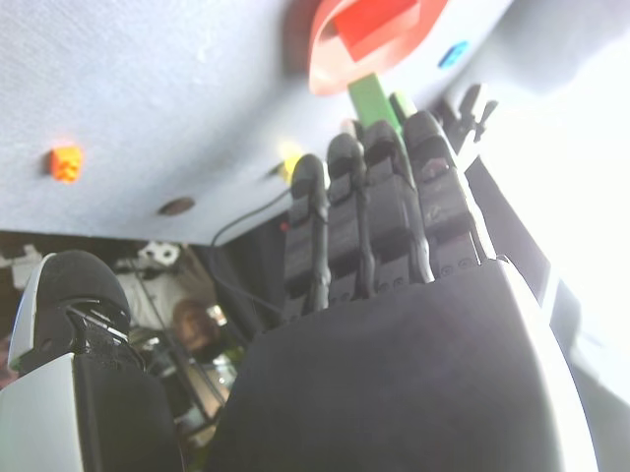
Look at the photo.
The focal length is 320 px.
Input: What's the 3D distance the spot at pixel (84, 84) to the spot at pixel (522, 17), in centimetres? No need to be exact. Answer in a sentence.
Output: The direct distance between the spot at pixel (84, 84) and the spot at pixel (522, 17) works out to 48 cm.
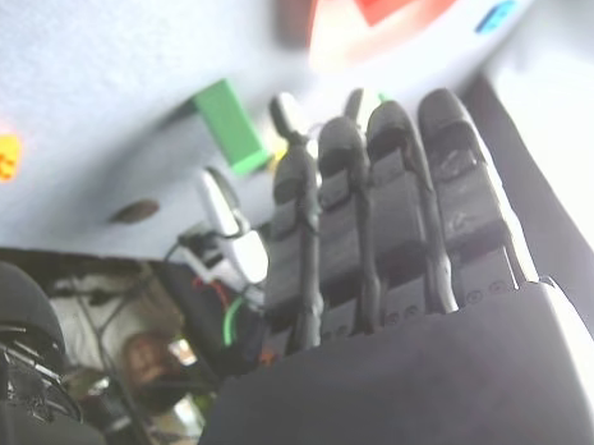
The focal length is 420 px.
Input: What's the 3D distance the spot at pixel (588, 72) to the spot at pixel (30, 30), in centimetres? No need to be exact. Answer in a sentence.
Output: The direct distance between the spot at pixel (588, 72) and the spot at pixel (30, 30) works out to 51 cm.
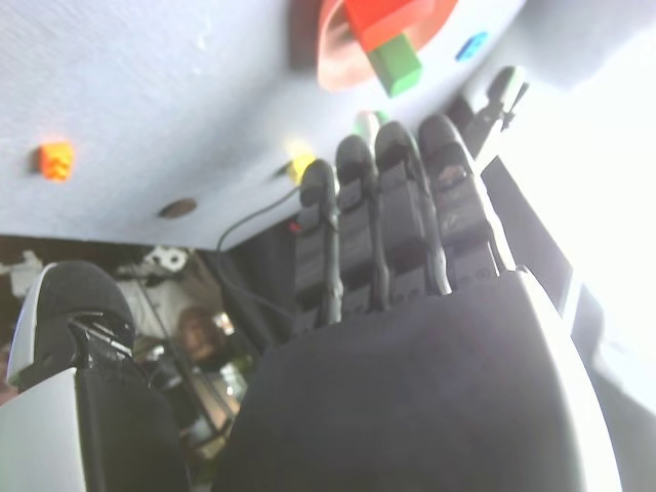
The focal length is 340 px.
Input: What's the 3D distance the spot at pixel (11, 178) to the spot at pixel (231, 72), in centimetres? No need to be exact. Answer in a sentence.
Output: The direct distance between the spot at pixel (11, 178) and the spot at pixel (231, 72) works out to 17 cm.
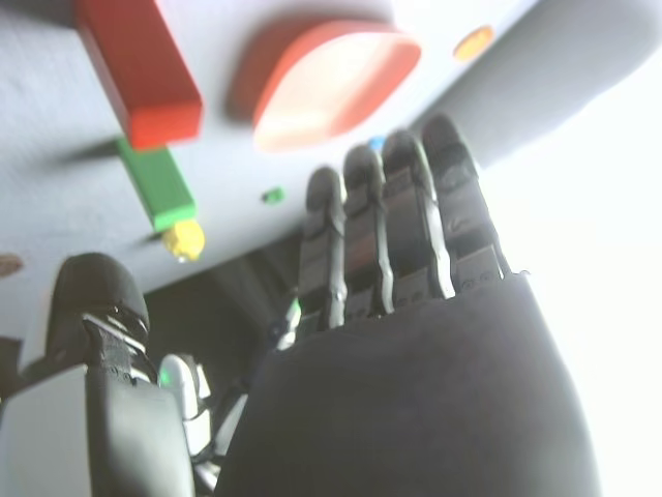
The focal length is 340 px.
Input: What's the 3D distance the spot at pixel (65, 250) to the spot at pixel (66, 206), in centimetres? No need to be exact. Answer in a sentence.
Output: The direct distance between the spot at pixel (65, 250) and the spot at pixel (66, 206) works out to 9 cm.
